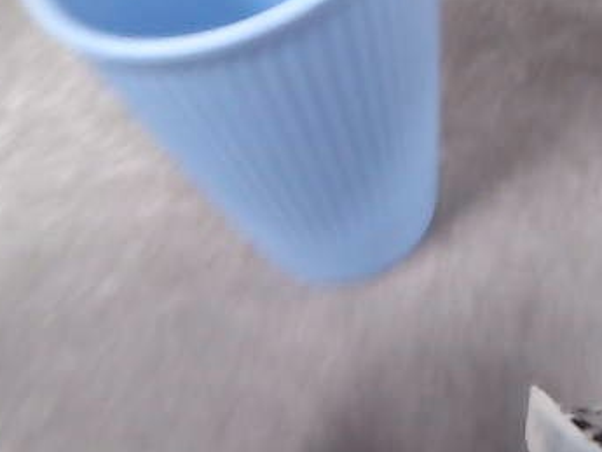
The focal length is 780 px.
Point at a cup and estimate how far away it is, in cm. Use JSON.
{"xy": [253, 47], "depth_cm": 13.1}
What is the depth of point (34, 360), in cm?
24.4
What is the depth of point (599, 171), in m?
0.22
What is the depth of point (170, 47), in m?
0.13
